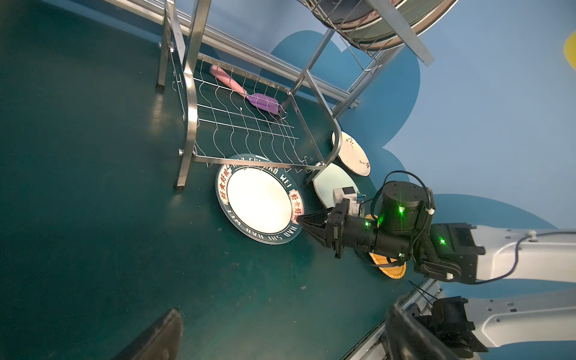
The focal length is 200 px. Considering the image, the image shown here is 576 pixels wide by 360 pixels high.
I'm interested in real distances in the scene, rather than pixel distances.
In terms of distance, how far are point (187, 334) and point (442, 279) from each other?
35.9 centimetres

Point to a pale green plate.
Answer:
(330,184)

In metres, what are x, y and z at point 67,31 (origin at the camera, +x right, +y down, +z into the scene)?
(-0.383, -0.279, 0.358)

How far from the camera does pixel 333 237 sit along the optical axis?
1.168 feet

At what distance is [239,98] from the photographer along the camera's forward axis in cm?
53.6

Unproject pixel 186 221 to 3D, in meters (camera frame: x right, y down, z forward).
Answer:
(-0.155, 0.034, 0.319)

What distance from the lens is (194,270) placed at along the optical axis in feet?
0.966

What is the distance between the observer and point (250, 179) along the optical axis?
16.57 inches

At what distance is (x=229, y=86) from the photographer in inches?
20.81

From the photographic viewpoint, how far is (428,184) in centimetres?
69.9

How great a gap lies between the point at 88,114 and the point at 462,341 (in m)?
0.735

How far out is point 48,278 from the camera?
0.215 metres

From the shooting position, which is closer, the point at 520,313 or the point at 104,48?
the point at 520,313

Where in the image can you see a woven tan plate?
(392, 271)

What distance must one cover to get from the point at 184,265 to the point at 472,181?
80.3 centimetres

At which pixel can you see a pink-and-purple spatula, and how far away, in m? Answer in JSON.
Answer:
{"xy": [246, 93], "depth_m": 0.546}

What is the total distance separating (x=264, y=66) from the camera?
56.9 centimetres

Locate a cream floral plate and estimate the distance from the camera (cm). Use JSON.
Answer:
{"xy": [352, 152], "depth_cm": 76.9}

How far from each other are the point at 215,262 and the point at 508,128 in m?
0.807

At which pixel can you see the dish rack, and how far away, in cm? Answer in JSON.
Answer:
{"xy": [187, 103], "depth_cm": 24.5}

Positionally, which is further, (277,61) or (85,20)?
(277,61)

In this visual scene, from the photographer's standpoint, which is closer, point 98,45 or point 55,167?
point 55,167
